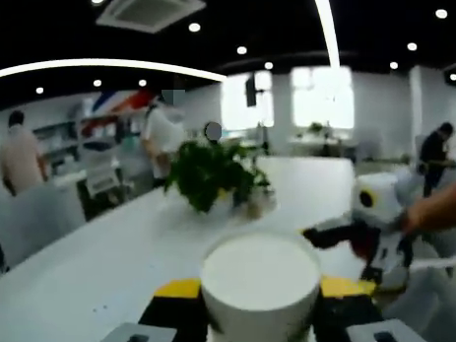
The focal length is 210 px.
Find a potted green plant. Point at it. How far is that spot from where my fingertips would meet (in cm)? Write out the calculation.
Where the fingertips would meet: pixel (249, 270), depth ≈ 12.4 cm
Potted green plant: pixel (209, 171), depth ≈ 69.7 cm
Forward = object depth - fingertip depth = 69.7 - 12.4 = 57.3 cm
Right of the fingertips ≈ -14.7 cm
Down from the fingertips ≈ -11.3 cm
Total distance = √(forward² + right² + down²) = √(57.3² + (-14.7)² + (-11.3)²) = 60.2 cm
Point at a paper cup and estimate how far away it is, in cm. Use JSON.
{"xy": [259, 276], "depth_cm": 7.9}
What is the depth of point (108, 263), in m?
0.530
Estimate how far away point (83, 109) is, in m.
3.483
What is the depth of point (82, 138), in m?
3.555
